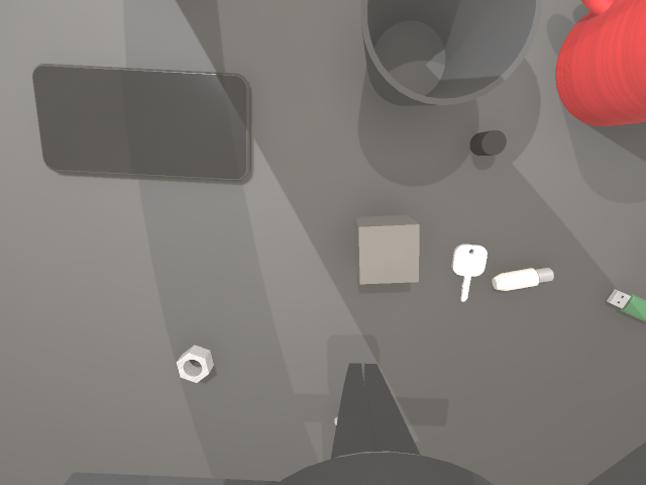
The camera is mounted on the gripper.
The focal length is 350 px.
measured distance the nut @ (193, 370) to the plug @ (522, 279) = 11.4 in
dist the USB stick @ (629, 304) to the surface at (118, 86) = 17.0 in
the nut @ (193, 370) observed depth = 12.3 in
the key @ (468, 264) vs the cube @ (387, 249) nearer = The cube
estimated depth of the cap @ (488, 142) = 9.7 in
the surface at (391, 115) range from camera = 10.4 in
